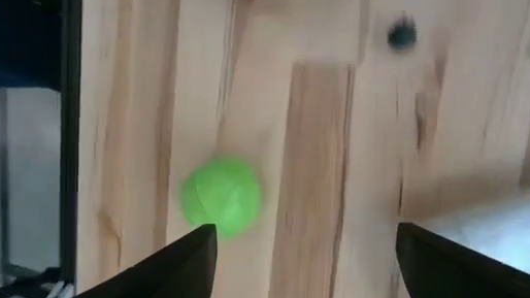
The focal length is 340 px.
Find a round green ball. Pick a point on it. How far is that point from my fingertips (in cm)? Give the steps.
Where the fingertips would meet: pixel (310, 237), depth: about 10.9 cm
Round green ball: pixel (221, 191), depth: about 19.4 cm
Ahead = object depth - fingertip depth = 19.4 - 10.9 = 8.5 cm
Right of the fingertips: about -4.4 cm
Down from the fingertips: about -1.2 cm
Total distance = sqrt(ahead^2 + right^2 + down^2) = sqrt(8.5^2 + (-4.4)^2 + (-1.2)^2) = 9.6 cm
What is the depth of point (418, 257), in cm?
9.1
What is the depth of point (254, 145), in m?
0.227
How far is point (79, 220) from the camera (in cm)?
28.9
